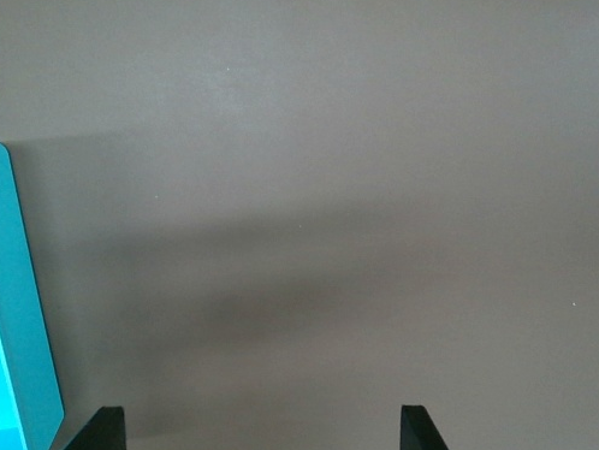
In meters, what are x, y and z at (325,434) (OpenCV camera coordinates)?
(0.030, 0.242, 0.529)

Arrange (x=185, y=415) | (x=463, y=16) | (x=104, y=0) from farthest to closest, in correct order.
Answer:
(x=185, y=415), (x=463, y=16), (x=104, y=0)

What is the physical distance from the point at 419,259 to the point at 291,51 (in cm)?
25.1

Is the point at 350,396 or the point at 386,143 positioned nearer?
the point at 386,143

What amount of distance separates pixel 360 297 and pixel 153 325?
222 mm

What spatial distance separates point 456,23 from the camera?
465 millimetres

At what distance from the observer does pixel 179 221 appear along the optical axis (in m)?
0.47

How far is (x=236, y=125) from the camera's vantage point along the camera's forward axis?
45.8 cm

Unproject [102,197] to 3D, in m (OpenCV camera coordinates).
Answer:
(-0.194, -0.027, 0.456)

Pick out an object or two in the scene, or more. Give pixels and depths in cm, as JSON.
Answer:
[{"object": "tray", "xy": [15, 306], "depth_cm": 41.4}]

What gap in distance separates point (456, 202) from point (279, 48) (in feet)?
0.79

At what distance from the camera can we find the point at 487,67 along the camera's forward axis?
0.48 meters

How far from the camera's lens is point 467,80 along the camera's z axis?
476mm

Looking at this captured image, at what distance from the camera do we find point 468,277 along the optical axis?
1.689 feet

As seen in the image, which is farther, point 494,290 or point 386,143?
point 494,290

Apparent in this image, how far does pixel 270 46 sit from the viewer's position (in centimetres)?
44.8

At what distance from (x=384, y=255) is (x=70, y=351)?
34.6cm

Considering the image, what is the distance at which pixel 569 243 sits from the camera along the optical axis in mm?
522
